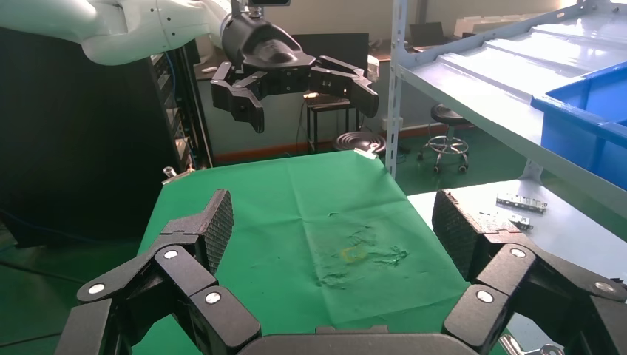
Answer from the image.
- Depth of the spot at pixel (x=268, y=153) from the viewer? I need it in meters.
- Seen from the camera, the spot at pixel (x=268, y=153) lies at a depth of 2.989 m.
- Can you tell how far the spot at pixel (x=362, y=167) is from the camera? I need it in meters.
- The spot at pixel (x=362, y=167) lies at roughly 0.937 m from the camera.
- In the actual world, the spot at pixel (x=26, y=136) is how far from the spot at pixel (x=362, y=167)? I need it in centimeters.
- The vector from the spot at pixel (x=26, y=136) to the spot at pixel (x=362, y=167) has a length of 179.2 cm.
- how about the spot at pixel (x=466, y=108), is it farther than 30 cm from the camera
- yes
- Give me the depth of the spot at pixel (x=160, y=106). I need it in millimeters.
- The spot at pixel (x=160, y=106) appears at a camera distance of 1706 mm.
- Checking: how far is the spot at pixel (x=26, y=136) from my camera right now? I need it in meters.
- Measured from the camera, the spot at pixel (x=26, y=136) is 1.651 m away.
